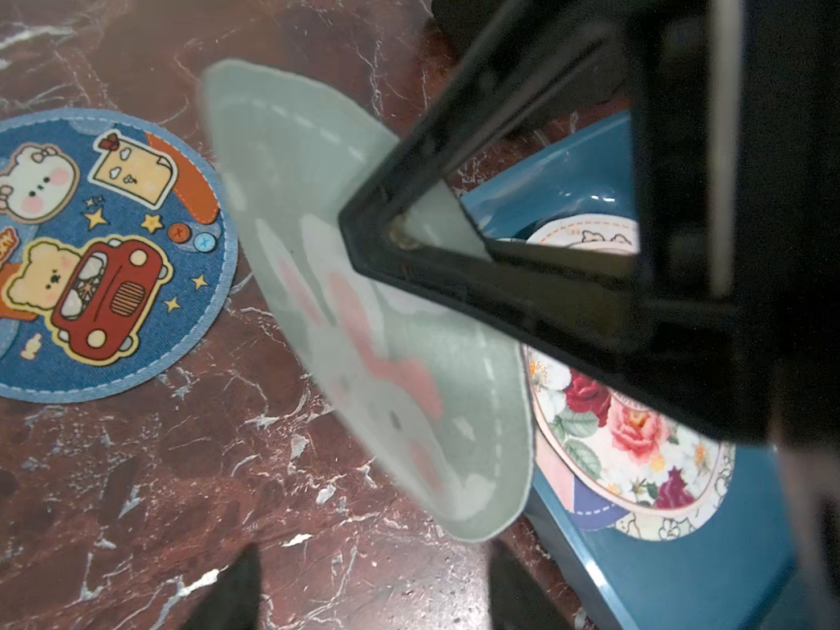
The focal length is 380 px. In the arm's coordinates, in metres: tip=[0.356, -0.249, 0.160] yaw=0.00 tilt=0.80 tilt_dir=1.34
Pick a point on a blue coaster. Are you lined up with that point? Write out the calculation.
Blue coaster: at (62, 280)
Spot straight below the gripper: (319, 504)
Gap right in the picture ≈ -0.158 m
Gap up in the picture ≈ 0.119 m
Picture right, in the arm's axes = (cos(yaw), sin(yaw)) = (cos(0.00), sin(0.00)) = (1.000, 0.000)
Picture up, in the arm's axes = (-sin(yaw), cos(yaw)) = (0.000, 1.000)
Move = gap right × picture right + gap up × picture up = -0.158 × (1.000, 0.000) + 0.119 × (0.000, 1.000) = (-0.158, 0.119) m
Goal = tip + move = (0.356, -0.249) + (-0.158, 0.119) = (0.198, -0.130) m
Distance to move = √((-0.158)² + 0.119²) = 0.198 m
Lined up (within 0.02 m)? 0.198 ≥ 0.02, so no
